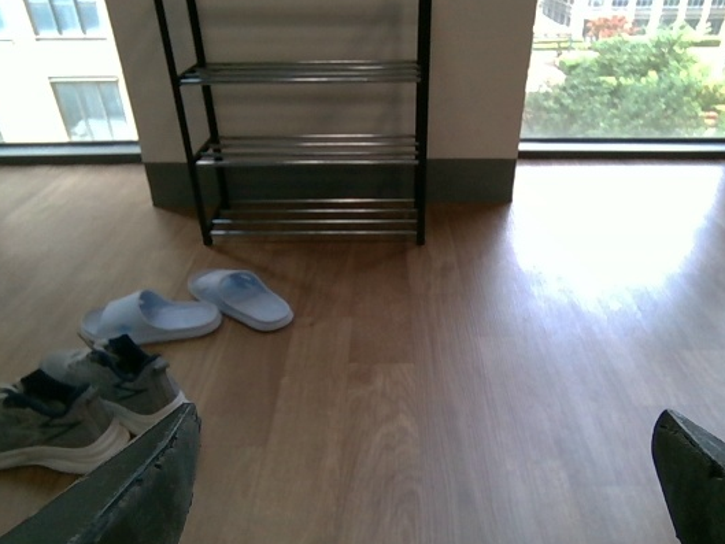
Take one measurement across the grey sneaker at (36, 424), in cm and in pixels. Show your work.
Real span ≈ 12.0 cm
Endpoints: (35, 463), (39, 370)
Span in pixels = sqrt((39 - 35)^2 + (463 - 370)^2) = 93 px
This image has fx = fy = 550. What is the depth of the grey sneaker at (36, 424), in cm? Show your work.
Distance = focal length * real span / span in pixels = 550 * 12.0 / 93 = 71.0 cm
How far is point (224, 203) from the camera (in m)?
1.409
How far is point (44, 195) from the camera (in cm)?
145.7
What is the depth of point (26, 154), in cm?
166.0
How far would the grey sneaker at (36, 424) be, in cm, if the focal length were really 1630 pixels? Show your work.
Distance = focal length * real span / span in pixels = 1630 * 12.0 / 93 = 210.3 cm
